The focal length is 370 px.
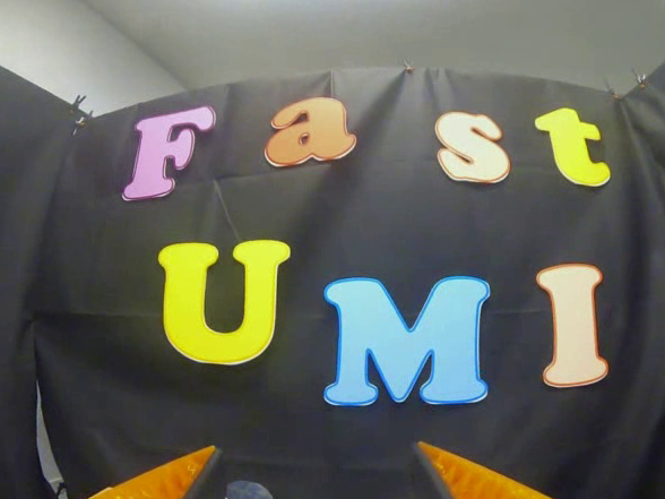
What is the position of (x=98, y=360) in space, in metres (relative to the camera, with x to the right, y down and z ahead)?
(-0.642, 0.324, 0.828)

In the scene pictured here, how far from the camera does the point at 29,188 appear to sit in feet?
3.025

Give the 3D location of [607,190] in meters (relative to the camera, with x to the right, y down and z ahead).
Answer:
(0.762, -0.227, 0.817)

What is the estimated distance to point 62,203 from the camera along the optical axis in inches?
39.85

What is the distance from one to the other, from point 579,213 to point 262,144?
0.853 metres

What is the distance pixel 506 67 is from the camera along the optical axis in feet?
7.087

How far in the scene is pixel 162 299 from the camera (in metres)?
0.860

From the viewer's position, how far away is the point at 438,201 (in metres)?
0.848

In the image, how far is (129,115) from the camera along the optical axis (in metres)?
1.090

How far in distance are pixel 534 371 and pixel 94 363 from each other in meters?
1.128

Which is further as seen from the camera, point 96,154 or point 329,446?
point 96,154

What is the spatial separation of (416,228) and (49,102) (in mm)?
1387

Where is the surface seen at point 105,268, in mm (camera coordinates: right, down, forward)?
(-637, 39, 911)

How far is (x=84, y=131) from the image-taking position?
1.107m

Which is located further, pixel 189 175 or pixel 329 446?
pixel 189 175

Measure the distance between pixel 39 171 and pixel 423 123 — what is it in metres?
1.233

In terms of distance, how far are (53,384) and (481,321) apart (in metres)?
1.192

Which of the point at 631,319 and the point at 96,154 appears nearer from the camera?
the point at 631,319

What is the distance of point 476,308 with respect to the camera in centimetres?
75.7

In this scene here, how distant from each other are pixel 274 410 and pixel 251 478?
0.688 feet

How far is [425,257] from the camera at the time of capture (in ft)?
2.661
